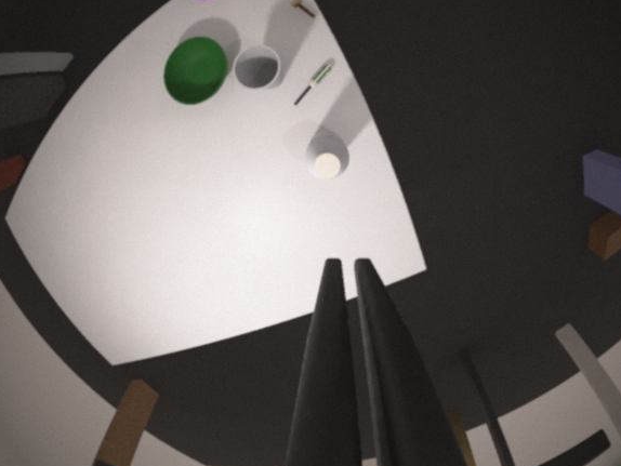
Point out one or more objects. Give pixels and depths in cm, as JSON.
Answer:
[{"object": "bolt", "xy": [303, 8], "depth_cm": 36.0}, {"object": "cup", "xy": [258, 68], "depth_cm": 40.6}, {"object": "bowl", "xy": [195, 70], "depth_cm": 41.9}, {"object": "bottle", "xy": [327, 160], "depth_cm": 31.2}, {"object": "screwdriver", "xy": [316, 79], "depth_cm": 41.5}]

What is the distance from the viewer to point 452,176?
1.294 m

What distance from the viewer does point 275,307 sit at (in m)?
0.648

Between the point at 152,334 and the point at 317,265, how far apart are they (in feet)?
1.991

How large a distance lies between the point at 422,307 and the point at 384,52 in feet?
5.078

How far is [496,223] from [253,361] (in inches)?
79.64

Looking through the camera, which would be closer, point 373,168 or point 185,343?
point 373,168

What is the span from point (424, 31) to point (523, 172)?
0.972m

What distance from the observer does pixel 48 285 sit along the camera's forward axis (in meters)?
0.705

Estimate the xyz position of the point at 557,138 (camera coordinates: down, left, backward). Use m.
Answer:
(-0.600, -1.510, -1.114)

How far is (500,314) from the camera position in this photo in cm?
170.1

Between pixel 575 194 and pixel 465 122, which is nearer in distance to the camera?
pixel 465 122

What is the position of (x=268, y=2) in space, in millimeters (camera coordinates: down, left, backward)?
(-414, 81, -364)

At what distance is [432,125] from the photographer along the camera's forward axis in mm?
1192

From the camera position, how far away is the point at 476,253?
1.484 meters

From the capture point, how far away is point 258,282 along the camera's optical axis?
0.618 metres

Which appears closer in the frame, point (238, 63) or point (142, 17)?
point (238, 63)

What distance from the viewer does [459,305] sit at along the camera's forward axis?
5.463ft
